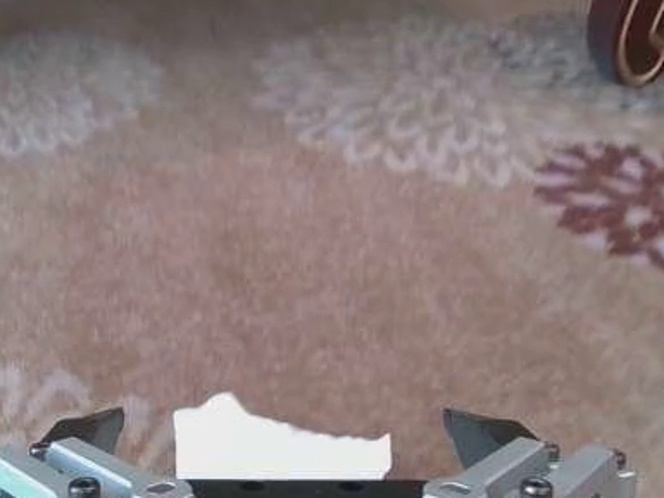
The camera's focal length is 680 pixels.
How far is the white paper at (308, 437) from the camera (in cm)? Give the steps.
Physical size: about 12.6 cm
Endpoints: (176, 435), (390, 439)
Size in pixels = sqrt((390 - 176)^2 + (439 - 435)^2) = 214 px
Distance = focal length * physical size / size in pixels = 680 * 12.6 / 214 = 40.0 cm
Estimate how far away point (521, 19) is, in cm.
97.5
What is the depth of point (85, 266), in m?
0.53
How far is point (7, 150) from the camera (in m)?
0.67
